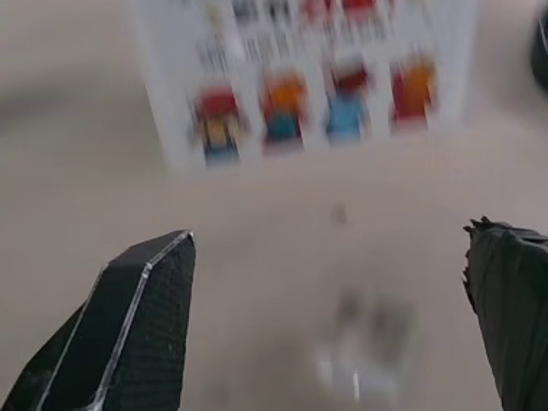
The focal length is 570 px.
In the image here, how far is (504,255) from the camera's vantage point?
0.088 m

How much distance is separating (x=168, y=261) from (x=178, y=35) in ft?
0.671

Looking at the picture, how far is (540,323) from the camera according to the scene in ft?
0.244

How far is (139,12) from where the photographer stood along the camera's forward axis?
0.256 m

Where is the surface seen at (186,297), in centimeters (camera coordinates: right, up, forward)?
(-1.5, -1.6, 9.6)

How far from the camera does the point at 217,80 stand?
0.285m

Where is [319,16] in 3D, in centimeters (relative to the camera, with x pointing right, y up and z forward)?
(2.2, 9.2, 27.3)

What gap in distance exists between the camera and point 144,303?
0.073 m

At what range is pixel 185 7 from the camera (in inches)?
10.18

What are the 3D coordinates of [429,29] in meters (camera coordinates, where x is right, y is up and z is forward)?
(0.080, 0.090, 0.288)

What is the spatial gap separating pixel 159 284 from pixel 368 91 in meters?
0.247

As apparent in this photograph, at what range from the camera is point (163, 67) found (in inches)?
10.82

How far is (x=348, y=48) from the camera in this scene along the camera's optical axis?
287 mm

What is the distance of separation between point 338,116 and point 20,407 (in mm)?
268

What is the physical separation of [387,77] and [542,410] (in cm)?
24.9

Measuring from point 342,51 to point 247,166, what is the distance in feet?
0.266

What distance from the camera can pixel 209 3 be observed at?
0.850 feet
